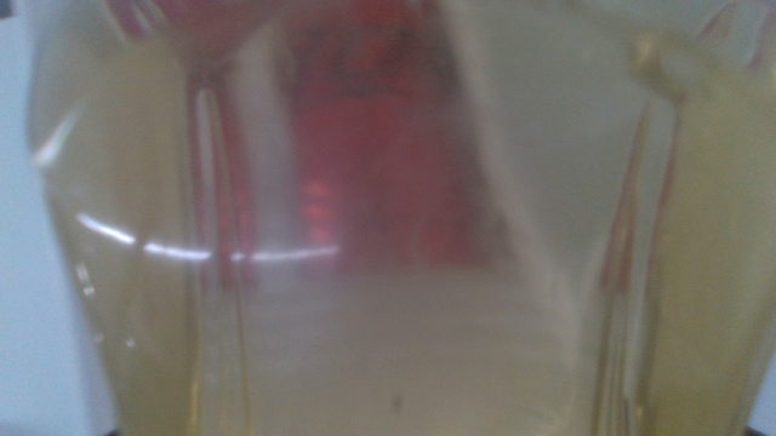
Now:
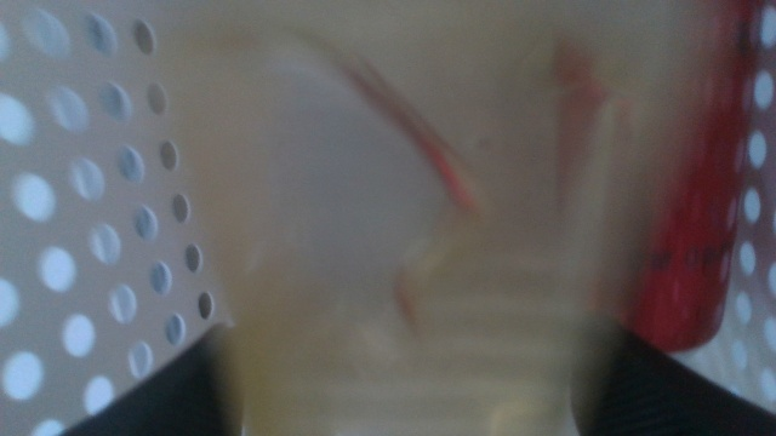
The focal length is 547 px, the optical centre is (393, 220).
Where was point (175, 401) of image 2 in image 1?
on the gripper
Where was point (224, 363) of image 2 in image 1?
on the gripper
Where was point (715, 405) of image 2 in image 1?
on the gripper
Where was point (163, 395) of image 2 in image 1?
on the gripper
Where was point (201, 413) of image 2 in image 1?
on the gripper
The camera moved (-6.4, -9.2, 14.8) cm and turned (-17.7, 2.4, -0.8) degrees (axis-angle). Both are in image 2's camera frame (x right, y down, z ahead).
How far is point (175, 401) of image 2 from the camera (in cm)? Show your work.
Match in image 1: it moves with the camera, so can't triangulate
Estimated depth: about 8.5 cm
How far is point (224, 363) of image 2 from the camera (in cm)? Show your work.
Match in image 1: it moves with the camera, so can't triangulate
Estimated depth: about 10.4 cm
